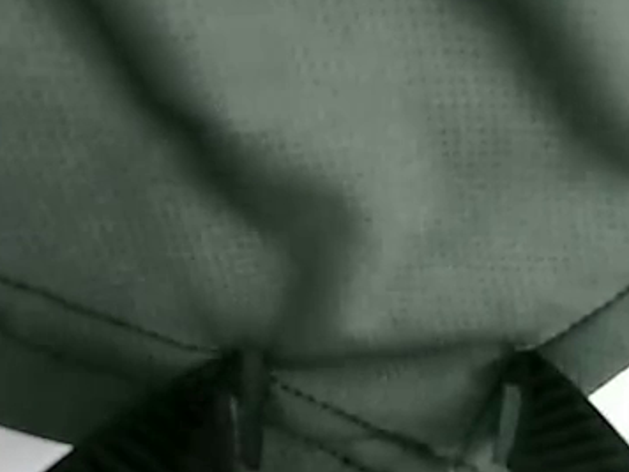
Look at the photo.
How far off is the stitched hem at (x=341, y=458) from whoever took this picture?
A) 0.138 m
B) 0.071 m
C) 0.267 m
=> A
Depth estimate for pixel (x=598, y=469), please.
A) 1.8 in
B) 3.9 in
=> B
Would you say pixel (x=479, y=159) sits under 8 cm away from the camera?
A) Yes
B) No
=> B
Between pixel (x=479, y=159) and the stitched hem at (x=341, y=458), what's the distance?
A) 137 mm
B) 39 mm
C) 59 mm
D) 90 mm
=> C
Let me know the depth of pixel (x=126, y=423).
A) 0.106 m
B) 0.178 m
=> A
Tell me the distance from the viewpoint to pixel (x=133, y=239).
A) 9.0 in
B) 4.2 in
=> B
